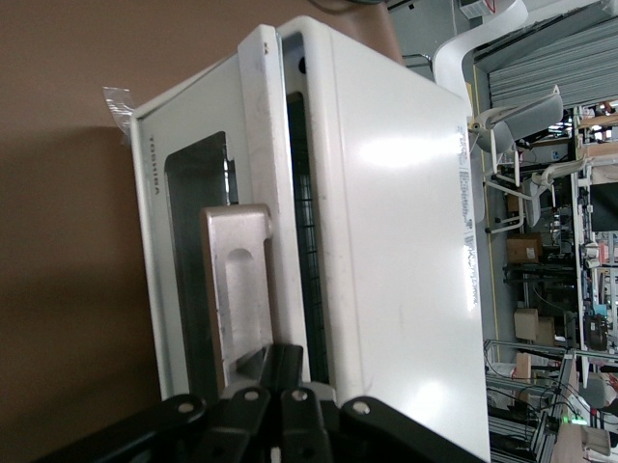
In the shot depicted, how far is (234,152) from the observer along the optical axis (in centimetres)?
19.1

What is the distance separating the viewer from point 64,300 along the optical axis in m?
0.261

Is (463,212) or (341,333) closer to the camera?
(341,333)

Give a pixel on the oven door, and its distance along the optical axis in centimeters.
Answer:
[184,290], 25.3 centimeters

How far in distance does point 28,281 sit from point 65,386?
78 mm

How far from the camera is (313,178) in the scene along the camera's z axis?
167 millimetres

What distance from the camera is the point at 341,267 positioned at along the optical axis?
16.8cm

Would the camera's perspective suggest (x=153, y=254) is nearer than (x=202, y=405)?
No

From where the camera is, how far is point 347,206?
0.568 feet

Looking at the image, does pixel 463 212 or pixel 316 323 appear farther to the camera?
pixel 463 212

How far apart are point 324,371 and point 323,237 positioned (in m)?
0.062

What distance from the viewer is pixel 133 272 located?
30.0cm

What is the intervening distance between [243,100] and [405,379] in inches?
6.70

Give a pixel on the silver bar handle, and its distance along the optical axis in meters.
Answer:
(237, 280), 0.145 meters

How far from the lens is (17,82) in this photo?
246 mm

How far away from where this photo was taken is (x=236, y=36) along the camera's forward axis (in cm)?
39.4

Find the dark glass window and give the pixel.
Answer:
(198, 164)

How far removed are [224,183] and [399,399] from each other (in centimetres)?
15.5

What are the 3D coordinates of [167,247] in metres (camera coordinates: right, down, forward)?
(-0.103, 0.011, 0.263)

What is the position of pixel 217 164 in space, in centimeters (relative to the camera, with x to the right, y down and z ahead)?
(-5.6, -4.0, 21.8)
